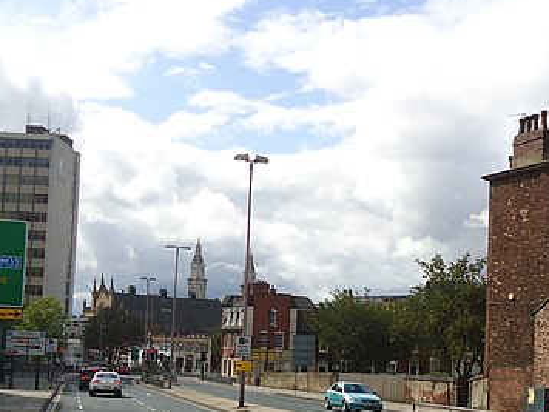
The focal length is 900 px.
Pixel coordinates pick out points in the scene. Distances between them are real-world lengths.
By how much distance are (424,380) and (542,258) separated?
53.6ft

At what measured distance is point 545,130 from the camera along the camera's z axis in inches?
1702

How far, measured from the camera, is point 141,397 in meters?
53.7

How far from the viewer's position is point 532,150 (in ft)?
143

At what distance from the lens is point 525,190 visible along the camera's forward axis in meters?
42.7

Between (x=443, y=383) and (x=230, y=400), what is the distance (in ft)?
41.6

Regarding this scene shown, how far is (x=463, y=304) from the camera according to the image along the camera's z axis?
2119 inches

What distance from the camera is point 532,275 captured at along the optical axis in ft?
136

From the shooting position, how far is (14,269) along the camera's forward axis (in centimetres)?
1711

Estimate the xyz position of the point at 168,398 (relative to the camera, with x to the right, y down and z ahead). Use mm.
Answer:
(-6168, 11298, 52373)

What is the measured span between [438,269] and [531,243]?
13.8 meters

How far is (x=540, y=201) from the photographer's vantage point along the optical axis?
41.6m

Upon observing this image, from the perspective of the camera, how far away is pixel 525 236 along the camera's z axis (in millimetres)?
42385

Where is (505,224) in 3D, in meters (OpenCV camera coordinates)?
(11.41, 0.90, 43.88)

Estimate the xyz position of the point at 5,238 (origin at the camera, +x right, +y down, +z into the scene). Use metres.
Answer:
(-4.99, 0.64, 17.22)

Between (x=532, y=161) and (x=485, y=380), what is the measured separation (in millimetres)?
11467
